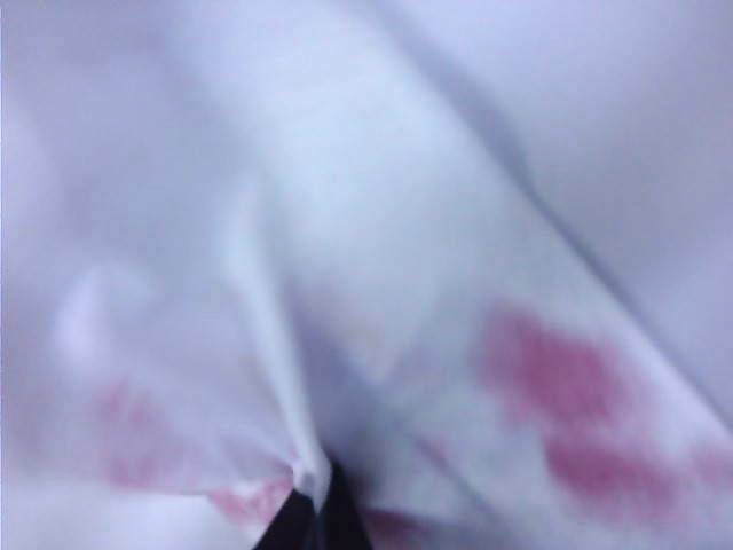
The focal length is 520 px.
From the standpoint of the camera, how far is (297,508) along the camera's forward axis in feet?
0.272

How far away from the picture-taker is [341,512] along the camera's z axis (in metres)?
0.082

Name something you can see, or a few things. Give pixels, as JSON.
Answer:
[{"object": "stained wipe", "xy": [379, 309]}]

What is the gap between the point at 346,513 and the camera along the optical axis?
0.081 metres

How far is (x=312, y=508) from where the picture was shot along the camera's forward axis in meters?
0.084
